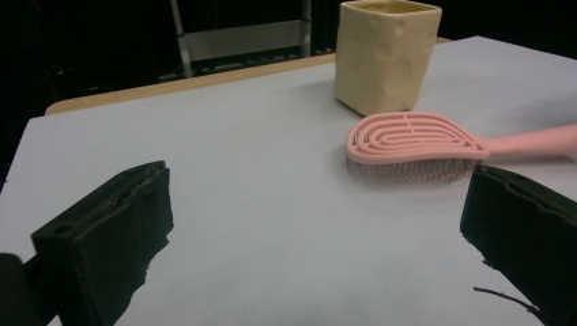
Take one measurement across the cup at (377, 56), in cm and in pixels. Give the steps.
Physical size ≈ 9.8 cm
Edges: (337, 52), (428, 62)
Apparent size = √((428 - 337)² + (62 - 52)²) = 92 px
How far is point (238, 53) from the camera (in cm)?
177.7
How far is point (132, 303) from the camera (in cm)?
17.0
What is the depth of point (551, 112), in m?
0.356
